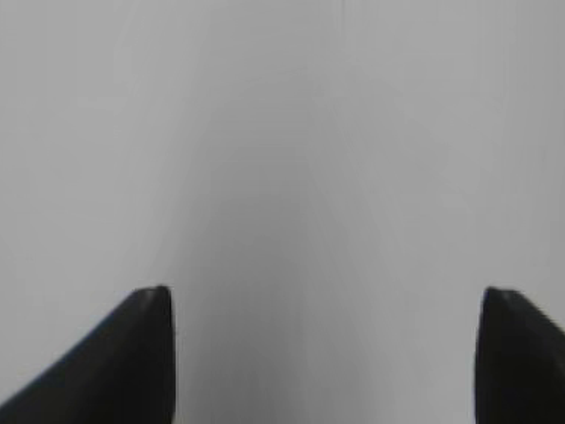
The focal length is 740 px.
what is distance between the surface at column 74, row 303 and the surface at column 267, row 96
Measure in millimetres. Number only.

126

depth of the surface at column 18, row 188
Measure in millimetres. Number only.

349

how far away is the surface at column 261, row 31 from the camera in this shot
Measure in millimetres. Number only.

361

How far away does the surface at column 403, row 273 sit from the point where this was shot (millimetres)? Number only.

316

Not the pixel distance, the real one: how far is the surface at column 8, row 112 from the surface at column 294, row 321 (millimetres)? Number only.

172

What is the distance between the surface at column 18, row 188 and the surface at column 403, row 273, measured point to point (millimetres)? Number only.

180

